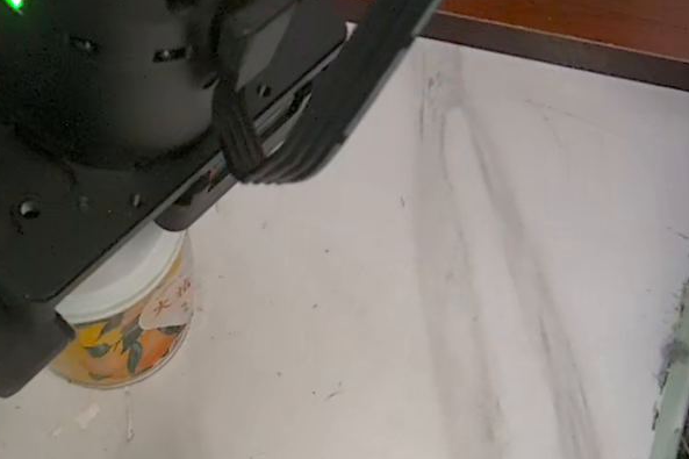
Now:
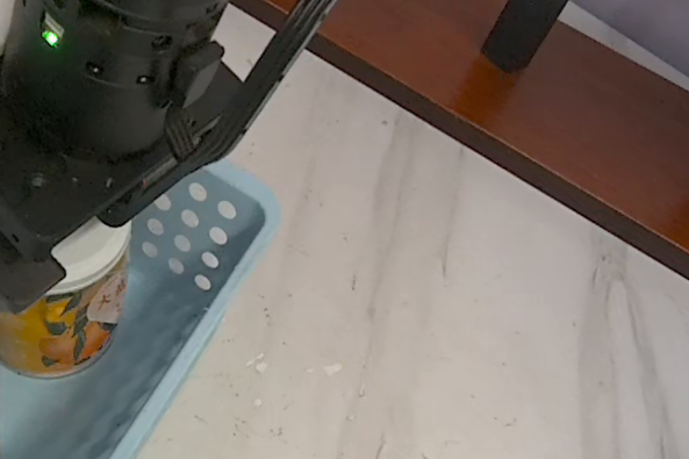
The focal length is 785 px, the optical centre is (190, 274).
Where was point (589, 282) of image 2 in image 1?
[416, 129]
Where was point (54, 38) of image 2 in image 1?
moved
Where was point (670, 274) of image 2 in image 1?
[525, 66]
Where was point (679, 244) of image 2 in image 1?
[523, 24]
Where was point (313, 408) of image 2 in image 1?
out of view
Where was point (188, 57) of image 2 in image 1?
moved
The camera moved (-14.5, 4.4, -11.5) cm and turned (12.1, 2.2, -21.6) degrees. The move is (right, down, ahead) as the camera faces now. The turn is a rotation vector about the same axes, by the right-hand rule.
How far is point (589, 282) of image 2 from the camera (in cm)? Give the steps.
Same point in image 1: (416, 129)
Lens distortion: small, but non-square pixels can throw off triangulation
Depth ≈ 44.8 cm
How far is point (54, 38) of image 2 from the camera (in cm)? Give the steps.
Same point in image 1: it moved, so can't triangulate
Depth ≈ 20.8 cm
